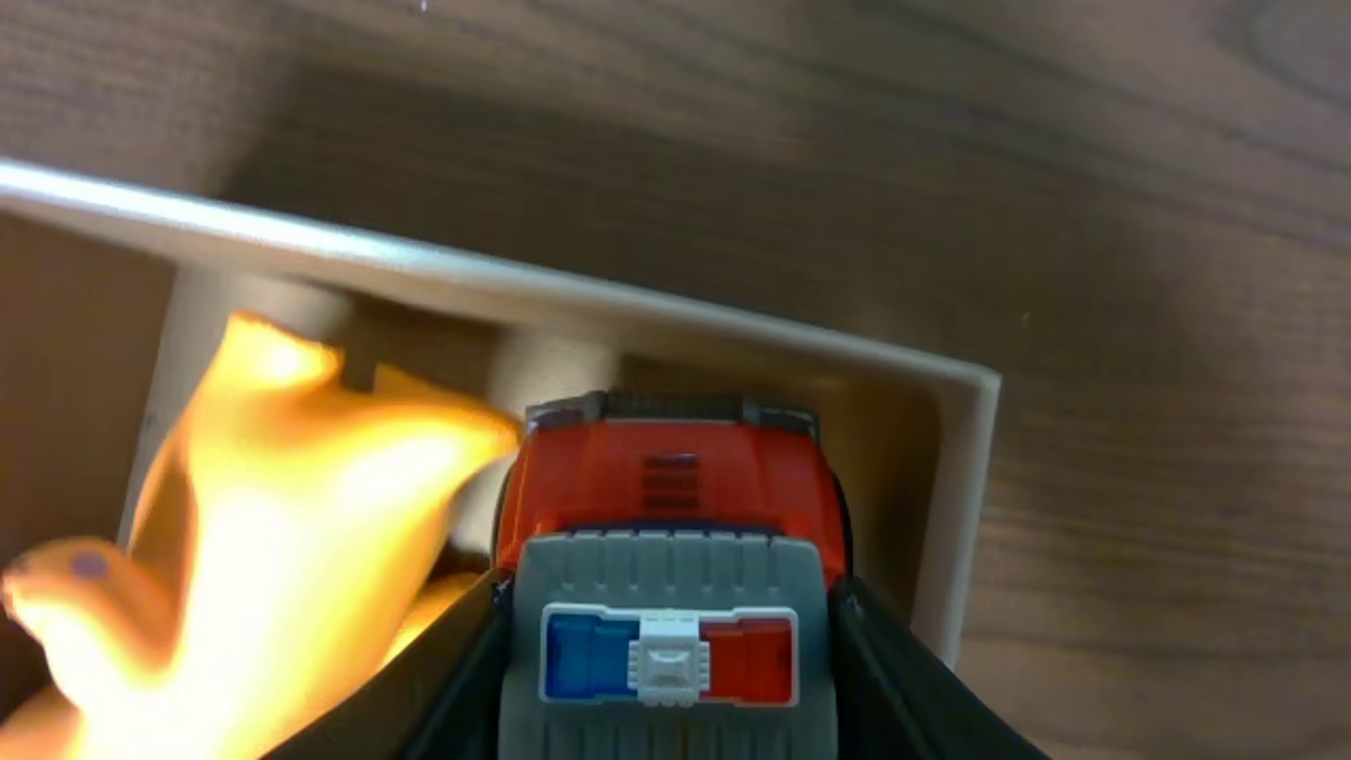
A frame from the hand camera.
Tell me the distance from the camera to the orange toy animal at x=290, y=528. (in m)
0.135 m
